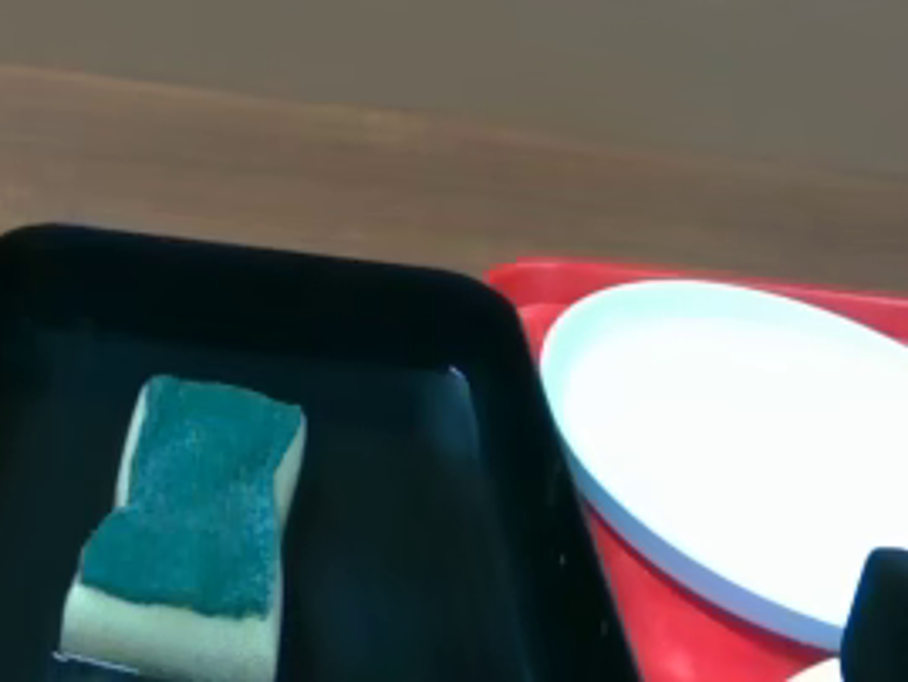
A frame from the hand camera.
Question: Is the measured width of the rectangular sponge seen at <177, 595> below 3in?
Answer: Yes

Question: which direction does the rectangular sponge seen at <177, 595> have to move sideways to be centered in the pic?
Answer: Right

